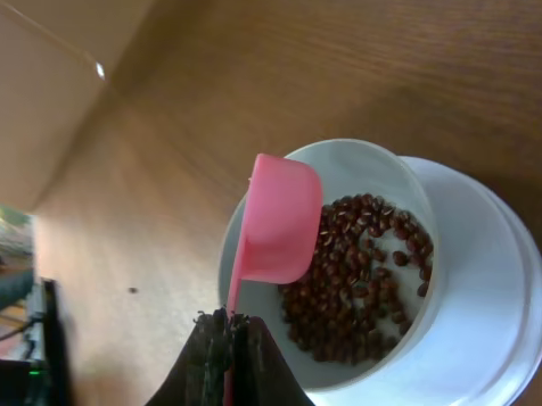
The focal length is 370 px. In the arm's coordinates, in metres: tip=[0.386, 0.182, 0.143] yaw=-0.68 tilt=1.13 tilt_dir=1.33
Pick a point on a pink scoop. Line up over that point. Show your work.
Pink scoop: pixel (280, 223)
Going straight down, the gripper lands at: (407, 370)
Error right in the picture ≈ 0.008 m (as if seen from straight overhead; perspective puts the point's pixel left of the landing spot)
Error up in the picture ≈ 0.033 m
Picture right, in the arm's axes = (cos(yaw), sin(yaw)) = (cos(-0.68), sin(-0.68)) = (0.778, -0.629)
Picture up, in the arm's axes = (-sin(yaw), cos(yaw)) = (0.629, 0.778)
Move = error right · picture right + error up · picture up = 0.008 · (0.778, -0.629) + 0.033 · (0.629, 0.778) = (0.027, 0.021) m
Target = tip + move = (0.386, 0.182) + (0.027, 0.021) = (0.413, 0.203) m
Distance to move = √(0.027² + 0.021²) = 0.034 m
Lined up before moving (within 0.02 m)? 0.034 ≥ 0.02, so no
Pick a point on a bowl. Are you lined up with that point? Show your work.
Bowl: pixel (359, 168)
Going straight down, the gripper lands at: (407, 370)
Error right in the picture ≈ 0.006 m (as if seen from straight overhead; perspective puts the point's pixel left of the landing spot)
Error up in the picture ≈ 0.095 m
Picture right, in the arm's axes = (cos(yaw), sin(yaw)) = (cos(-0.68), sin(-0.68)) = (0.778, -0.629)
Picture up, in the arm's axes = (-sin(yaw), cos(yaw)) = (0.629, 0.778)
Move = error right · picture right + error up · picture up = 0.006 · (0.778, -0.629) + 0.095 · (0.629, 0.778) = (0.064, 0.070) m
Target = tip + move = (0.386, 0.182) + (0.064, 0.070) = (0.450, 0.252) m
Distance to move = √(0.064² + 0.070²) = 0.095 m
Lined up (within 0.02 m)? 0.095 ≥ 0.02, so no
